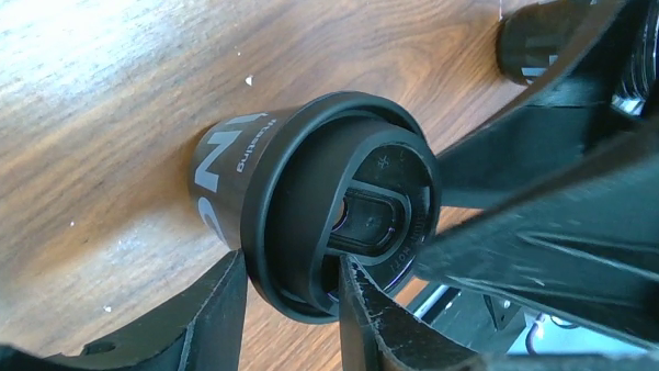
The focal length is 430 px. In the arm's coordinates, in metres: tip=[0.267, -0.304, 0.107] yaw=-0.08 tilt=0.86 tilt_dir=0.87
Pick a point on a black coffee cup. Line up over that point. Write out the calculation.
Black coffee cup: pixel (321, 180)
Going straight down, the gripper lands at: (291, 262)
Offset right in the picture ≈ 0.001 m
Offset up in the picture ≈ 0.031 m
Picture right, in the arm's axes = (cos(yaw), sin(yaw)) = (cos(-0.08), sin(-0.08)) = (0.997, -0.080)
Picture up, in the arm's axes = (-sin(yaw), cos(yaw)) = (0.080, 0.997)
Move = offset right · picture right + offset up · picture up = 0.001 · (0.997, -0.080) + 0.031 · (0.080, 0.997) = (0.003, 0.031) m
New position = tip + move = (0.267, -0.304) + (0.003, 0.031) = (0.270, -0.273) m
Distance to move = √(0.003² + 0.031²) = 0.031 m
Already lined up (within 0.02 m)? 0.031 ≥ 0.02, so no
